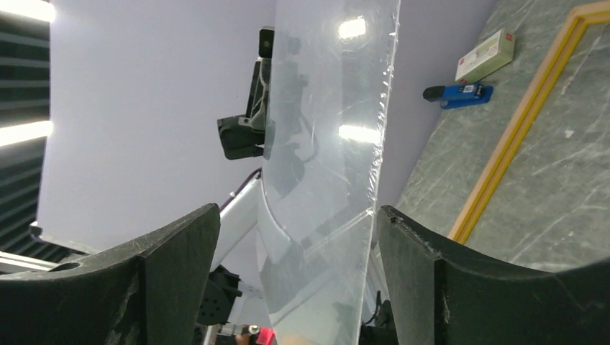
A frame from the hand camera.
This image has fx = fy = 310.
**The point at (248, 31) or the point at (185, 300), farther from camera? Use a full sentence.**
Of the point at (248, 31) and the point at (185, 300), the one farther from the camera is the point at (248, 31).

**What's the z-distance of the point at (116, 200) from the camera? Use a full sentence.**
From where the picture was taken, the point at (116, 200) is about 81 centimetres away.

**What is the depth value of the point at (30, 144)? Use a full sentence.**
From where the picture was taken, the point at (30, 144) is about 254 centimetres away.

**From the camera's viewpoint, is the point at (258, 151) closer in than the point at (70, 24)?**
yep

